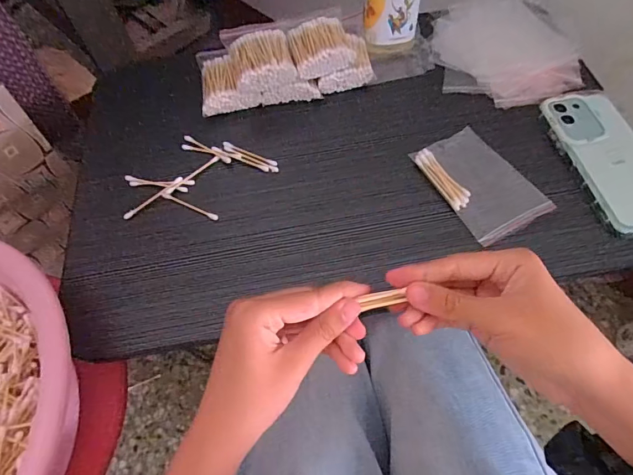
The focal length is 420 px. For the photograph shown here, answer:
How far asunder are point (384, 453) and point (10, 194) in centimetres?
59.0

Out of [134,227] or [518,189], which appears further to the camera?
[134,227]

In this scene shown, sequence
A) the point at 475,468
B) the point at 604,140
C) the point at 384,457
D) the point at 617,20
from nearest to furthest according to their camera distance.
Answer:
the point at 475,468 → the point at 384,457 → the point at 604,140 → the point at 617,20

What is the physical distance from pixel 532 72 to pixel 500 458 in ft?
1.290

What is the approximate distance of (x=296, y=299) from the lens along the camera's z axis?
0.253m

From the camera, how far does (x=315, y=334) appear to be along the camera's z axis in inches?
10.13

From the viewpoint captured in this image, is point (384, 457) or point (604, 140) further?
point (604, 140)

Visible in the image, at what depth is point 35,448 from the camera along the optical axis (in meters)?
0.285

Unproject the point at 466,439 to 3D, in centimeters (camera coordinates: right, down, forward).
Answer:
(12.0, 16.2, 33.2)

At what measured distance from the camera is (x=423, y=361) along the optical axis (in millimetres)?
355

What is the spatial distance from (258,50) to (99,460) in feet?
1.466

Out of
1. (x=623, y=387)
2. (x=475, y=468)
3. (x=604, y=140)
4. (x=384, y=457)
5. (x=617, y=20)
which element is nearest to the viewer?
(x=623, y=387)

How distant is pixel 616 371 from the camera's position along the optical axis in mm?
219

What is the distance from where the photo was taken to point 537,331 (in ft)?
0.764

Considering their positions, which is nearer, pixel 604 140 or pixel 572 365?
pixel 572 365

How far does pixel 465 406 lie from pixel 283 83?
0.369 meters

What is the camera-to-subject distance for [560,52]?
472 millimetres

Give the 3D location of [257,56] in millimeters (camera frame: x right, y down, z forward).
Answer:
(-64, -197, 453)

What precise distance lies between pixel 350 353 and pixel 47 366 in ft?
0.750

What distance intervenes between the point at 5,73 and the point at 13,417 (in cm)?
39.7

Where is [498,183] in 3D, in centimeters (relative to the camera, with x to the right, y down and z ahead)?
(17.8, -5.3, 40.6)

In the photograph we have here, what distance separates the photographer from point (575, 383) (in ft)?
0.743

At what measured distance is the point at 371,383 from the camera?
0.383 metres
